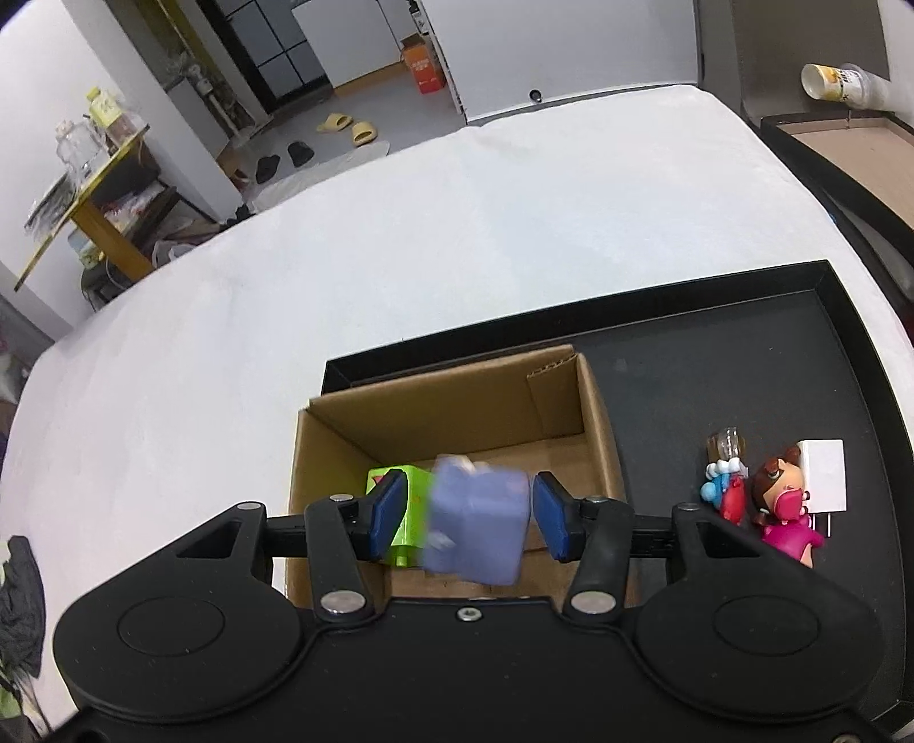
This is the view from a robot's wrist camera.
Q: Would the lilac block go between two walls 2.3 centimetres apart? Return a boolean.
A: False
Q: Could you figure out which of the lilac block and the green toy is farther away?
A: The green toy.
